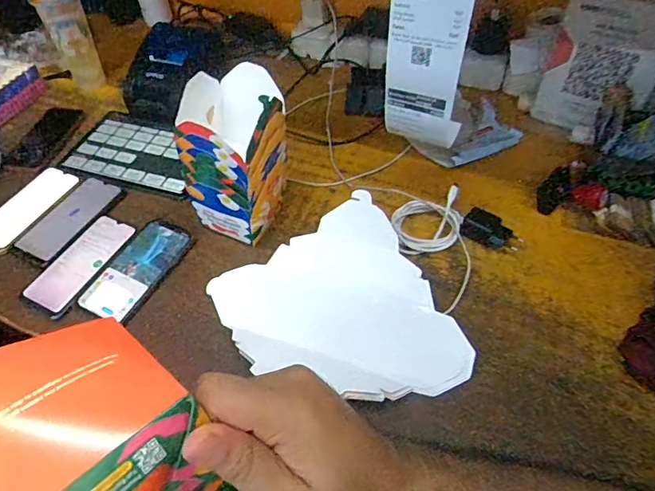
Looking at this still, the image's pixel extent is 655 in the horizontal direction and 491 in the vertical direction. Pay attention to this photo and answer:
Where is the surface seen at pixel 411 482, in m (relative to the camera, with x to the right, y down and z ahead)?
(0.047, 0.134, 0.276)

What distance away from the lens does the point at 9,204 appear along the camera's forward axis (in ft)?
2.351

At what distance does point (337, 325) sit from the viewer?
1.907 ft

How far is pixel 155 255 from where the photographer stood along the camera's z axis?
640 mm

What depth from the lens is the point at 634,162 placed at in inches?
25.69

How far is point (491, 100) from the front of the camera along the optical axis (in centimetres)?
80.1

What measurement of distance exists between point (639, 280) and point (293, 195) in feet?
1.495

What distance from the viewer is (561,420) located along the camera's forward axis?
0.512 metres

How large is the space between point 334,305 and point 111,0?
0.880 meters

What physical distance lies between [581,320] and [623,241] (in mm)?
145

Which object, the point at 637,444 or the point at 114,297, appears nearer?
the point at 637,444

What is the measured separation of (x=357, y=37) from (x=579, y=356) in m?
0.661

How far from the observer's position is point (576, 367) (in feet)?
1.800

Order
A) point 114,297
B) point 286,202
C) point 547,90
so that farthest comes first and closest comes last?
1. point 547,90
2. point 286,202
3. point 114,297

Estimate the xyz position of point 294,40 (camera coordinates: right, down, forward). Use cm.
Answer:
(-6.5, -40.2, 94.2)

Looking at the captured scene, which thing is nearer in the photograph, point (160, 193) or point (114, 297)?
point (114, 297)

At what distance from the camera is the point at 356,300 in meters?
0.587

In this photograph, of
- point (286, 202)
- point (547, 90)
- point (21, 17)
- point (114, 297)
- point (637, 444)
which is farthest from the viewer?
point (21, 17)

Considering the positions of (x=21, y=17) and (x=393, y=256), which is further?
(x=21, y=17)

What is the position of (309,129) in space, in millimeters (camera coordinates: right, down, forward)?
(-31, -200, 833)

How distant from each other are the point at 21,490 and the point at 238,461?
9.0 centimetres

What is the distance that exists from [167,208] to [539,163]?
589mm

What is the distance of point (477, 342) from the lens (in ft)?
1.865
